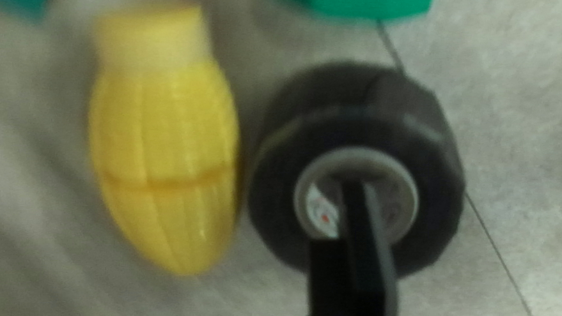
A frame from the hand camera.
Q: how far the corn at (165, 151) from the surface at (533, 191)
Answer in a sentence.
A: The distance separating the corn at (165, 151) and the surface at (533, 191) is roughly 10.7 centimeters.
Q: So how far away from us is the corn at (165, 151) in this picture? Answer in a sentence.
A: The photo places the corn at (165, 151) at a depth of 16.6 centimeters.
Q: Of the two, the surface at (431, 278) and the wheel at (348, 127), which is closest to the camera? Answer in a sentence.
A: In the depth comparison of the surface at (431, 278) and the wheel at (348, 127), the closer one is the wheel at (348, 127).
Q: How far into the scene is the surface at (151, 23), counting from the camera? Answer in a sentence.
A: The distance from the camera to the surface at (151, 23) comes out to 16.2 centimeters.
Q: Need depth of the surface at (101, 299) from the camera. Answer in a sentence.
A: The z-distance from the camera to the surface at (101, 299) is 24.2 centimeters.
